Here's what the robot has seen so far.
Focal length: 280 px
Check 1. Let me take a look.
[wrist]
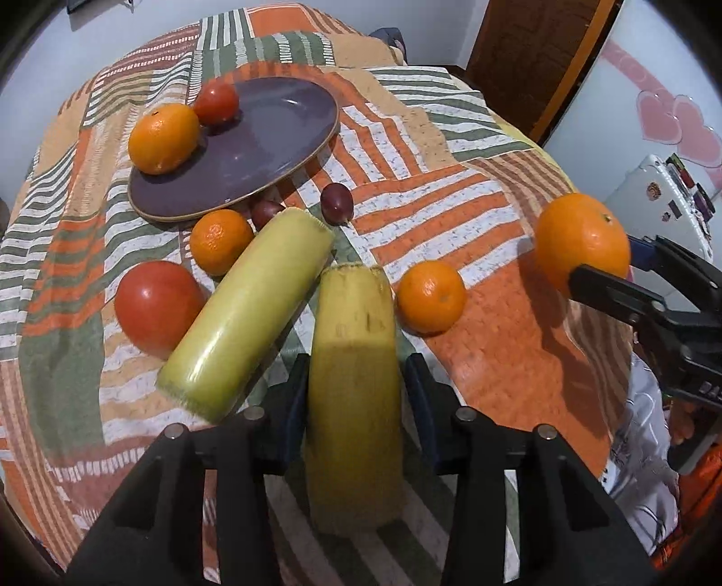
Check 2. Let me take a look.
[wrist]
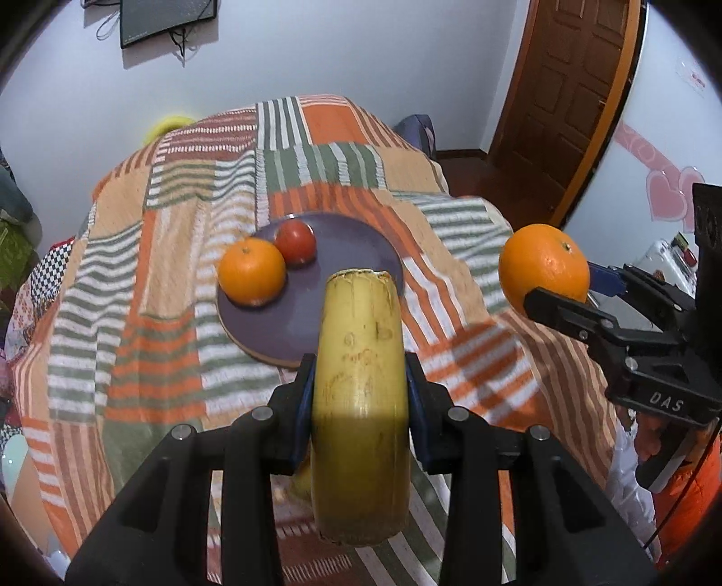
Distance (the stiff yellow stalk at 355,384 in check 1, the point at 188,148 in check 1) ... 214 mm
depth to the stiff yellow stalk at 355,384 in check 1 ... 92 mm
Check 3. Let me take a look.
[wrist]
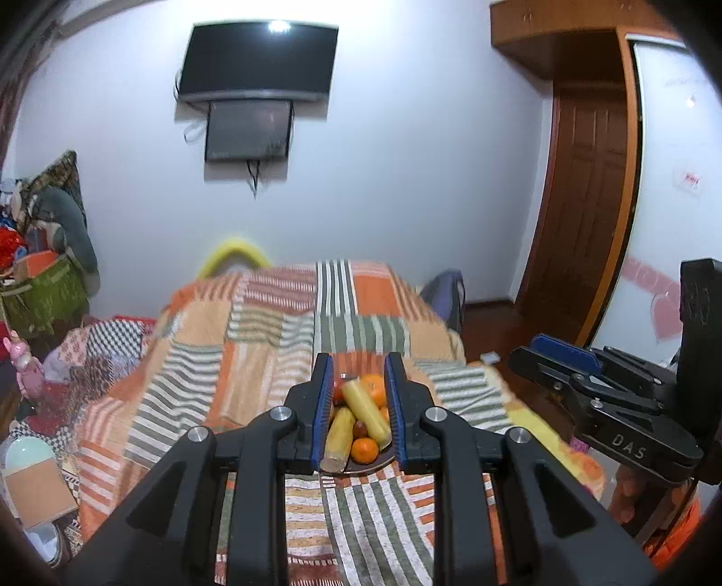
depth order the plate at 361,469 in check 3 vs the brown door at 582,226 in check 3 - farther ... the brown door
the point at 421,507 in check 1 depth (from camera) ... 88 mm
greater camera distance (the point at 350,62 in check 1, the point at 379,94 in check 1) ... the point at 350,62 in check 1
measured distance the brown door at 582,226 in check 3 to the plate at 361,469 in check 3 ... 2055 mm
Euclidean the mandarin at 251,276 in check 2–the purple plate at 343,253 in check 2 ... 109 mm
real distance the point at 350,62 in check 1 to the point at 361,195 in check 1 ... 325 mm
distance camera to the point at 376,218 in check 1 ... 164 mm
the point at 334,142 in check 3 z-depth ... 1227 mm
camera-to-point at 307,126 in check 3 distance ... 1149 mm
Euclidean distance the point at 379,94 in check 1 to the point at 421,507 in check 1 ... 330 mm
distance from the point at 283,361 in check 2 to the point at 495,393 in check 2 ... 185 mm
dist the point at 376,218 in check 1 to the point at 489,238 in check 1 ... 72 mm
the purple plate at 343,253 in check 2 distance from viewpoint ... 306 mm
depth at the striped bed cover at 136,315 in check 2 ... 232 mm
